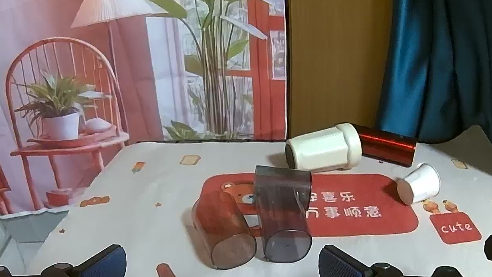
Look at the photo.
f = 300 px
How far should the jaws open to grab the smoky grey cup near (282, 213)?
6.5 centimeters

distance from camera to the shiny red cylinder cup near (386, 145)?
56.0 centimeters

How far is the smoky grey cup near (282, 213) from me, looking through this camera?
37.7 centimeters

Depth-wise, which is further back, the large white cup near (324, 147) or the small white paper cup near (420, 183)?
the large white cup

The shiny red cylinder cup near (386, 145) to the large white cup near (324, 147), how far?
16.4 centimeters

